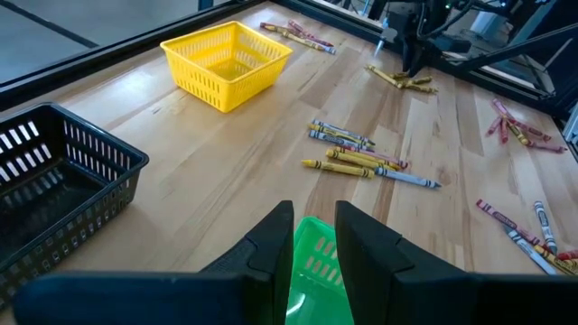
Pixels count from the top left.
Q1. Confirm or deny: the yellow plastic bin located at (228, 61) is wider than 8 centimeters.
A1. yes

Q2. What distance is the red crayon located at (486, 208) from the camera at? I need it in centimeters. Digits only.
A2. 37.1

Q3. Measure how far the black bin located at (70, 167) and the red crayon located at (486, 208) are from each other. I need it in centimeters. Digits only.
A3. 46.8

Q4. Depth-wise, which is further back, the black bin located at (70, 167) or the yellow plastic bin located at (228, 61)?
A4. yellow plastic bin

